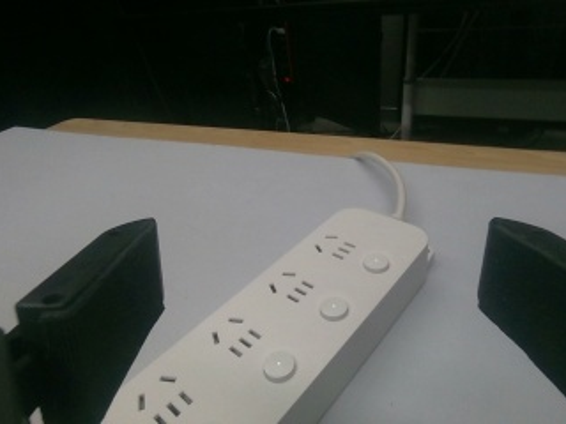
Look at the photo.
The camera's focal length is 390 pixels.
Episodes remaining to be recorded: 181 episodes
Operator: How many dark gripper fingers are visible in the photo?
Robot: Two dark gripper fingers are visible.
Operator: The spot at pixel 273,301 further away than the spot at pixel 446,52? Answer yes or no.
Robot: no
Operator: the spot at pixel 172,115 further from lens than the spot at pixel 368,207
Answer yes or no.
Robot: yes
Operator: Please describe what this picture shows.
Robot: A white power strip with several sockets and round buttons rests on a pale-covered table between two dark gripper fingers, with a dim background beyond.
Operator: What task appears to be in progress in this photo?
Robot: The open gripper appears to be positioned to grasp or interact with the white power strip.
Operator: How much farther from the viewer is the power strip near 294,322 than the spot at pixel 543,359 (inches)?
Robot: 4.5 inches
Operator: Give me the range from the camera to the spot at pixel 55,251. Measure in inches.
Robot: 12.7 inches
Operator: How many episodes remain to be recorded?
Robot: There are 181 episodes remaining to be recorded.
